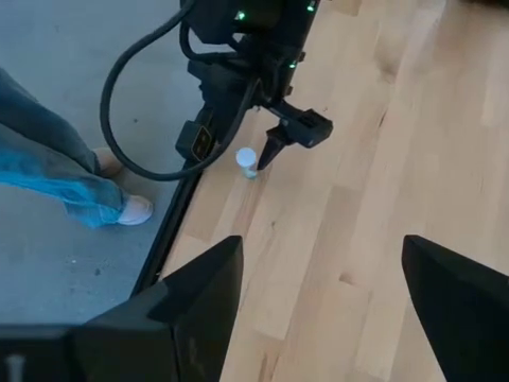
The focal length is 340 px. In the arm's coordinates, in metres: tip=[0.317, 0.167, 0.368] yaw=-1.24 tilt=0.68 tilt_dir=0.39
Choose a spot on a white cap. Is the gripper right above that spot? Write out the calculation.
White cap: pixel (245, 157)
Where the gripper would land: (309, 289)
Gap right in the picture: about -0.084 m
Gap up in the picture: about 0.165 m
Picture right, in the arm's axes = (cos(yaw), sin(yaw)) = (cos(-1.24), sin(-1.24)) = (0.325, -0.946)
Picture up, in the arm's axes = (-sin(yaw), cos(yaw)) = (0.946, 0.325)
Move = gap right * picture right + gap up * picture up = -0.084 * (0.325, -0.946) + 0.165 * (0.946, 0.325) = (0.129, 0.133) m
Target = tip + move = (0.317, 0.167) + (0.129, 0.133) = (0.446, 0.300) m
Length of the move = sqrt(0.129^2 + 0.133^2) = 0.185 m
Lined up (within 0.02 m)? 0.185 >= 0.02, so no
